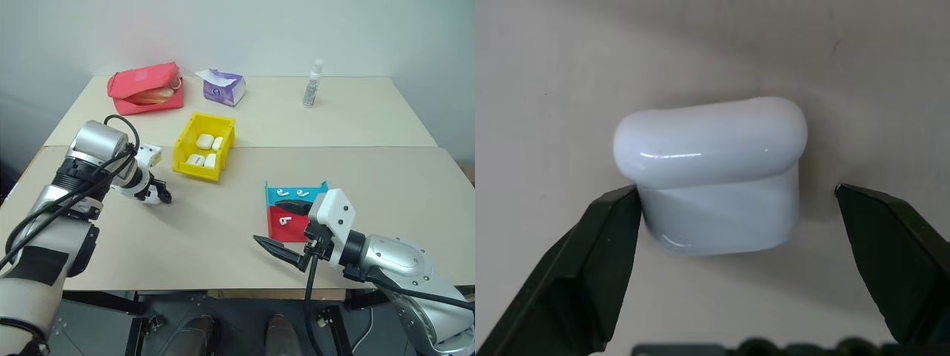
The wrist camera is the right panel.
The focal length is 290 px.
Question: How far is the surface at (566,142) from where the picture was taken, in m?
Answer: 0.101

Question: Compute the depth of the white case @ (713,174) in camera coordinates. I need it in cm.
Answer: 7.9

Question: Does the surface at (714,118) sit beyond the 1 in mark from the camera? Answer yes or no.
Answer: Yes

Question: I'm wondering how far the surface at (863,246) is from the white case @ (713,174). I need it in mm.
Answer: 48

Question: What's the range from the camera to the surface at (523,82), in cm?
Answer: 9.7

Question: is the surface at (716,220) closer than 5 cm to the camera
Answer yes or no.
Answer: No

